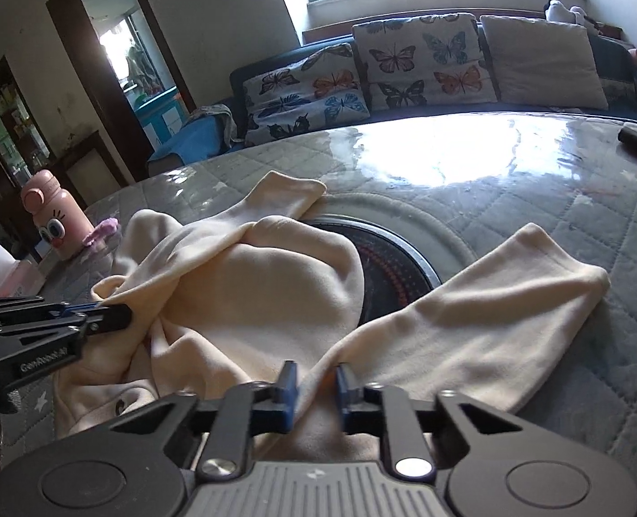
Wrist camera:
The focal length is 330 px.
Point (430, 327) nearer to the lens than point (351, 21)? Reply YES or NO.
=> YES
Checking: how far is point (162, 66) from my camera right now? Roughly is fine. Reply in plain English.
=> 3.42m.
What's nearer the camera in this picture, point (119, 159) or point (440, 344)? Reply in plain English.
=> Point (440, 344) is in front.
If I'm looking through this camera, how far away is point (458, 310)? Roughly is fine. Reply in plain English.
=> That's 0.17m.
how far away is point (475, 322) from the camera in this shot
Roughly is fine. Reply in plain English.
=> Approximately 0.17m.
